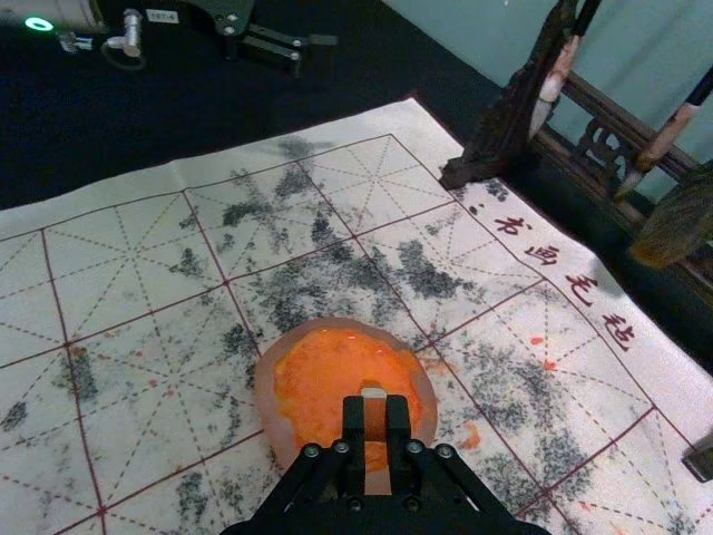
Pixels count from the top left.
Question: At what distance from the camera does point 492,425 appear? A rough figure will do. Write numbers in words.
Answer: Ten inches

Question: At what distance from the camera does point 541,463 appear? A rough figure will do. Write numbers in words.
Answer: Nine inches

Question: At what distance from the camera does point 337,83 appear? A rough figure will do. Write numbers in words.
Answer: Eighteen inches

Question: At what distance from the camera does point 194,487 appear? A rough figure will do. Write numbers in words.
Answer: Nine inches

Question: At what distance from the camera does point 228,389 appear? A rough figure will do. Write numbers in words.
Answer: Ten inches

